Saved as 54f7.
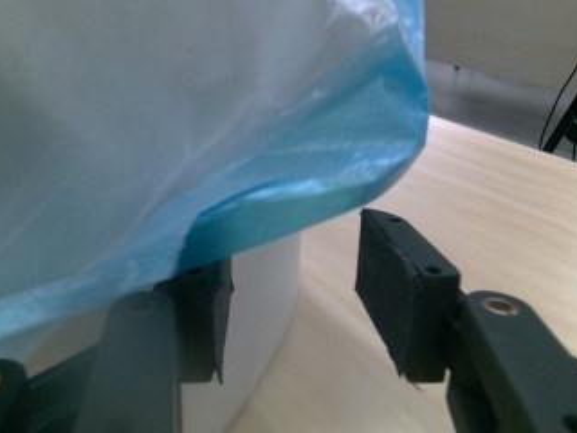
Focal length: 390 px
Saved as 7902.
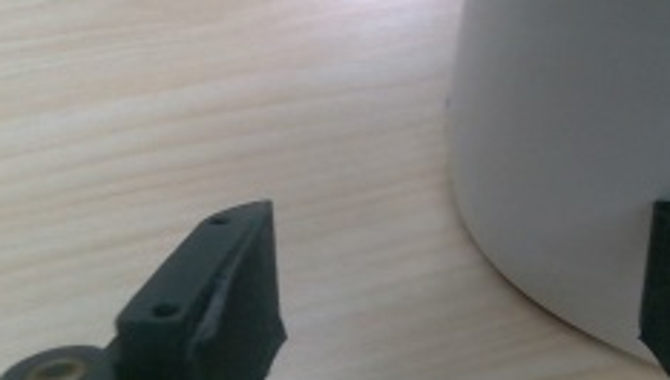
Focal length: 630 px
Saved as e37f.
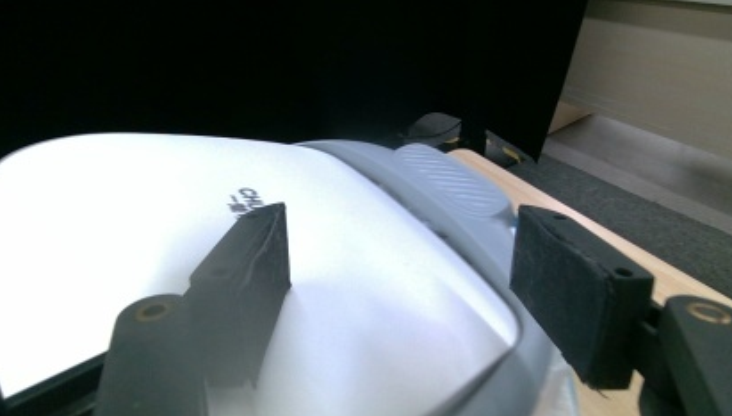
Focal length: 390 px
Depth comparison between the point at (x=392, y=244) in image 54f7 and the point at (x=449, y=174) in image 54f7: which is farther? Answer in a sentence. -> The point at (x=449, y=174) in image 54f7 is farther.
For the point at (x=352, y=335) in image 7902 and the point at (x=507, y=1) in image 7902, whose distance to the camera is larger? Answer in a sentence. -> The point at (x=352, y=335) in image 7902 lies farther out.
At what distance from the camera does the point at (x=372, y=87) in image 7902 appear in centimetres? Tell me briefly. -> Approximately 20.0 centimetres.
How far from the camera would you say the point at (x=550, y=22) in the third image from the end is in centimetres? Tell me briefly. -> 119.2 centimetres.
